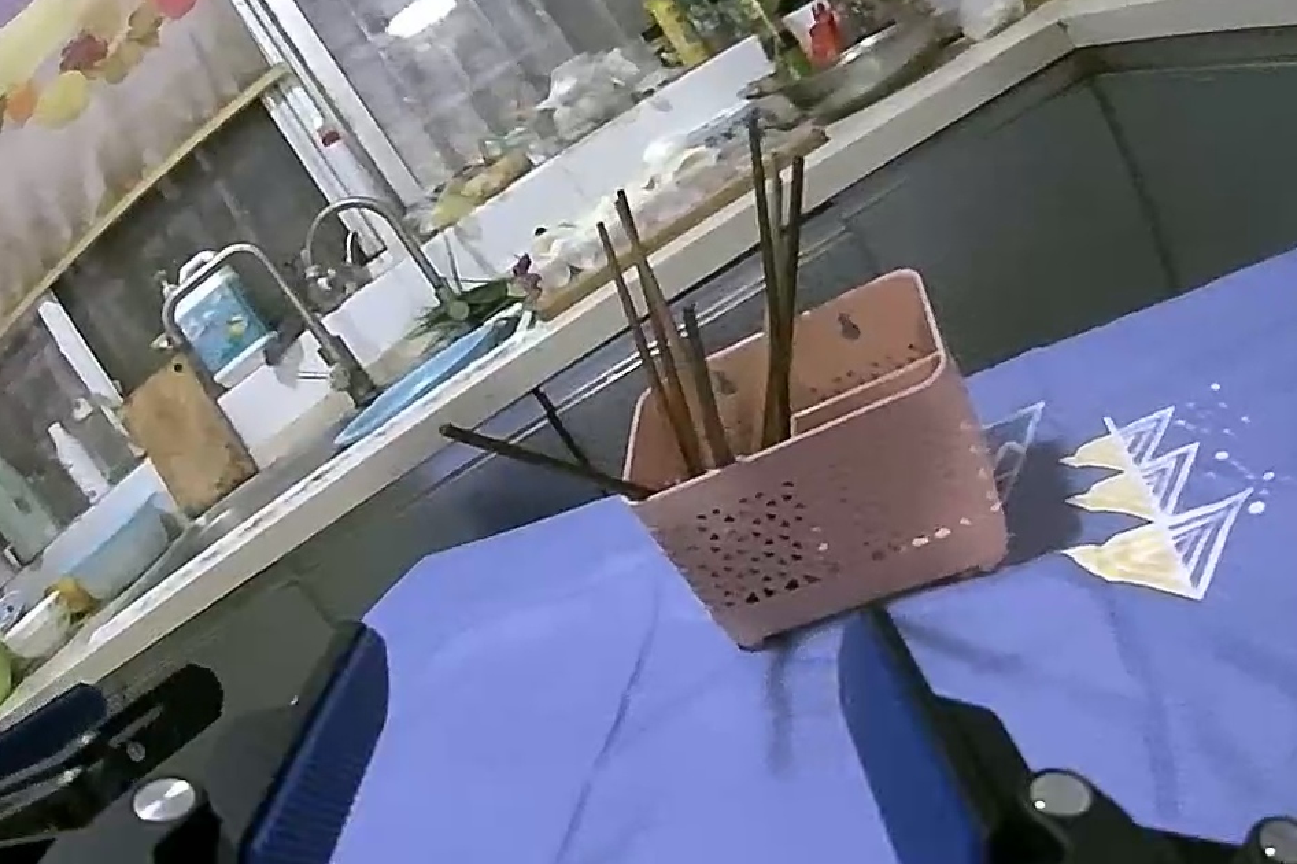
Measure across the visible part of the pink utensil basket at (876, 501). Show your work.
Physical size ≈ 15.9 cm
Edges: (653, 538), (971, 407)
Size in the image = sqrt((971 - 653)^2 + (538 - 407)^2) = 344 px
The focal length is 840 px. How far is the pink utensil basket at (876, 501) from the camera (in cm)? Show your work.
Depth = focal length * physical size / size in the image = 840 * 15.9 / 344 = 38.8 cm
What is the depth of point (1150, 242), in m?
0.89
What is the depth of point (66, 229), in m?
1.39
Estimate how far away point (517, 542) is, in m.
0.75
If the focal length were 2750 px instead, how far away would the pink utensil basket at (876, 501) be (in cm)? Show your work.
Depth = focal length * physical size / size in the image = 2750 * 15.9 / 344 = 127.1 cm
